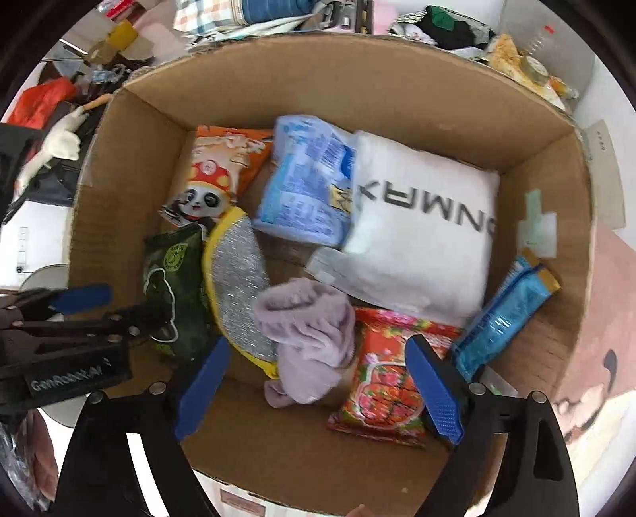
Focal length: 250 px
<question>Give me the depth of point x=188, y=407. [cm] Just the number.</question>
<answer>6.7</answer>
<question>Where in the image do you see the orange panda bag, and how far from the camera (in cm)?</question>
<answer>x=223, y=167, 16.8 cm</answer>
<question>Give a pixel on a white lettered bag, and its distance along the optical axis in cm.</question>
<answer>x=421, y=230, 12.5 cm</answer>
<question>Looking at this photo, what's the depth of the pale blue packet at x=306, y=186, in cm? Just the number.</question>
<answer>15.5</answer>
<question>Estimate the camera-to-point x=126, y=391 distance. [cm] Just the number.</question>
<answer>13.7</answer>
